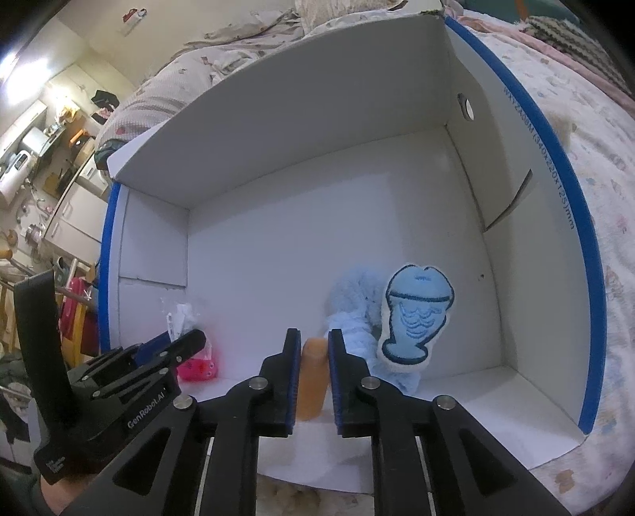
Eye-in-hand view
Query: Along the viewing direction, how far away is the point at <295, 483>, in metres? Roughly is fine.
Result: around 0.07m
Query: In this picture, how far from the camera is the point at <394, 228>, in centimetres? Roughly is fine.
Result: around 19cm
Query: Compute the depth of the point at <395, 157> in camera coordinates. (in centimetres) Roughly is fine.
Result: around 19cm
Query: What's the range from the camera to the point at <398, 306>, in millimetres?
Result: around 125mm
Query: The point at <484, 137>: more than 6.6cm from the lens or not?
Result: yes
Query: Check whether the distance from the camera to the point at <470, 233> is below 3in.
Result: no
